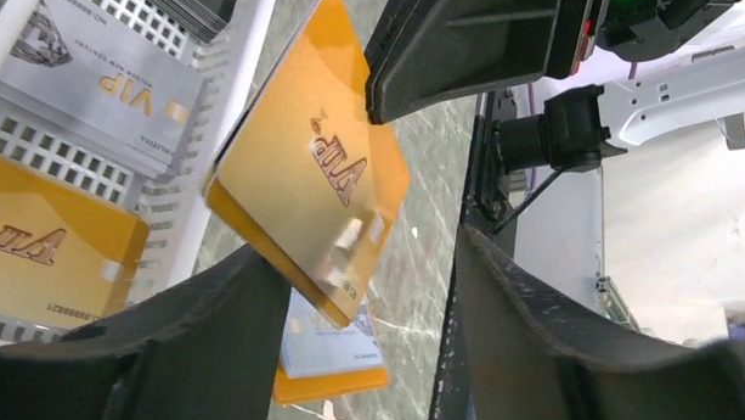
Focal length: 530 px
### Pushing the white basket @ column 169, row 206 from its left side in the image, would it travel toward the edge or the middle of the photo?
The middle

### Looking at a transparency of this image from the side where it reads correctly, is the white basket @ column 169, row 206 to the left or right?
Left

